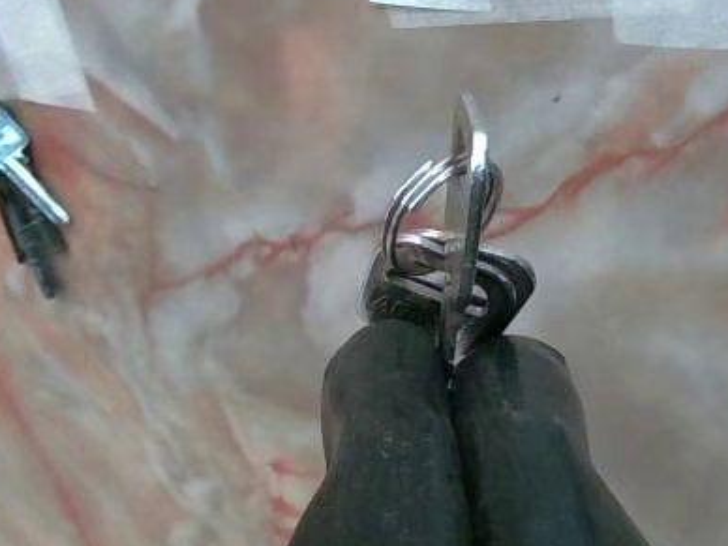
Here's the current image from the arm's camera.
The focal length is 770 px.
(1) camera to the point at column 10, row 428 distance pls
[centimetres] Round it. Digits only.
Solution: 41
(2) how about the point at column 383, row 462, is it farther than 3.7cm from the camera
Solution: yes
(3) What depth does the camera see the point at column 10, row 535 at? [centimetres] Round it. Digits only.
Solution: 47
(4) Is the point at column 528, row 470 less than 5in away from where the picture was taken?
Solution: yes
